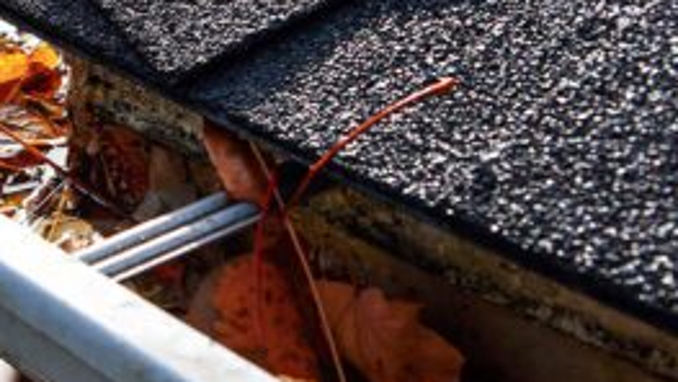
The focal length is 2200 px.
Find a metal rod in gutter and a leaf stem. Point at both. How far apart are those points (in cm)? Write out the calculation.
Metal rod in gutter: at (179, 241), depth ≈ 107.5 cm
Leaf stem: at (369, 125), depth ≈ 102.8 cm
Offset across the image ≈ 10.4 cm
Depth offset = 107.5 − 102.8 = 4.7 cm
Distance = √(offset across the image² + depth offset²) = √(10.4² + 4.7²) = 11.4 cm
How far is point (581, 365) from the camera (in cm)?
101.8
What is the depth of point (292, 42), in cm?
109.8
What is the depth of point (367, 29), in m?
1.087
